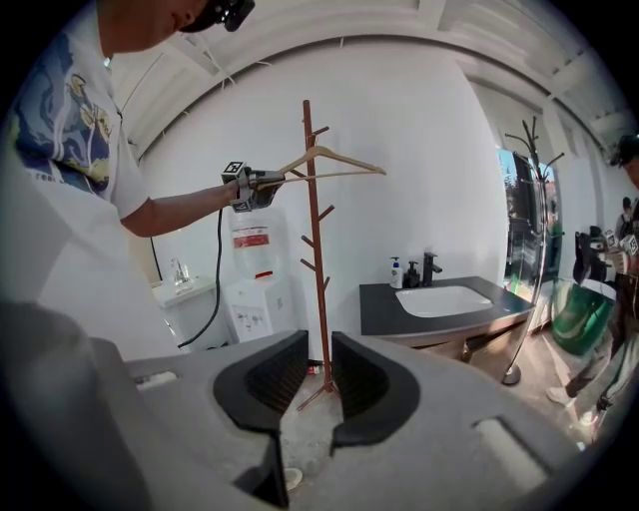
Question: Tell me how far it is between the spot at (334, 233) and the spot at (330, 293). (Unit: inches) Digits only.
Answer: 14.8

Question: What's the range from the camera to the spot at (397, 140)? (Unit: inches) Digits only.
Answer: 26.8

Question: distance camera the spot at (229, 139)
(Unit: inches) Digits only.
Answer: 35.1

